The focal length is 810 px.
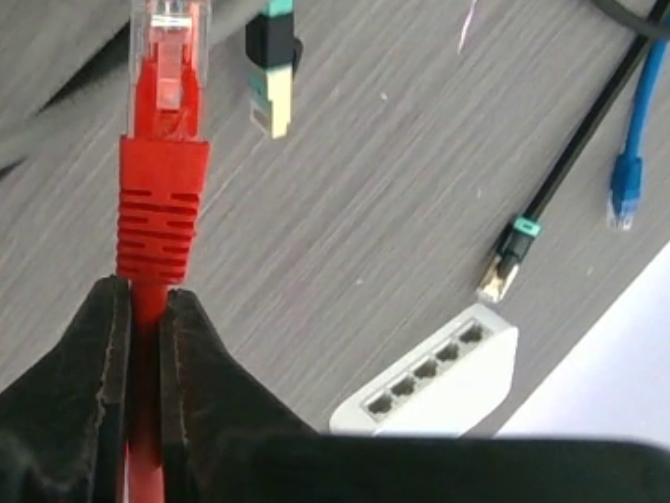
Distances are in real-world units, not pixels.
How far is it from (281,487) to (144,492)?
0.296 ft

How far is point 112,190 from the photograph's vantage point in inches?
8.87

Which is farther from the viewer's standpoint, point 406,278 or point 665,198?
point 665,198

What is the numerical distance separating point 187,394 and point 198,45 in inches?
2.04

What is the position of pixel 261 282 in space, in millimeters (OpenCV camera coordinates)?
(-28, 11, 300)

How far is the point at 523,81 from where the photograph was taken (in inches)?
13.55

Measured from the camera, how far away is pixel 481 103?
1.087 feet

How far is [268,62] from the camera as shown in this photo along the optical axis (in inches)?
8.15

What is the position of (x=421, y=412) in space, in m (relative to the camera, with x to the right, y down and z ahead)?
(0.039, 0.078, 0.413)

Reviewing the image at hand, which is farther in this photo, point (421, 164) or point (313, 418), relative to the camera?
point (313, 418)

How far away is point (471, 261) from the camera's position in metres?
0.41

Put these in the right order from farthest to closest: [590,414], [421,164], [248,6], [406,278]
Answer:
[590,414], [406,278], [421,164], [248,6]

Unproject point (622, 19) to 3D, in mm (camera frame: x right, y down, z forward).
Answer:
(114, -95, 352)

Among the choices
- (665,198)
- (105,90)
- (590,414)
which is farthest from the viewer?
(590,414)

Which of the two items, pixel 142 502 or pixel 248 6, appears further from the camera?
pixel 248 6

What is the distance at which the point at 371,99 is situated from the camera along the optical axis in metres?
0.28

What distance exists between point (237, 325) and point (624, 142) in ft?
0.79

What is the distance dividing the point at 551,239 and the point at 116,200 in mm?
282

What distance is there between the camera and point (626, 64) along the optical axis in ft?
1.28

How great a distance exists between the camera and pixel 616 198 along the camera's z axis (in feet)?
1.49

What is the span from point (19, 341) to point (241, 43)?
111mm

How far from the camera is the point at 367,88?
0.28 m
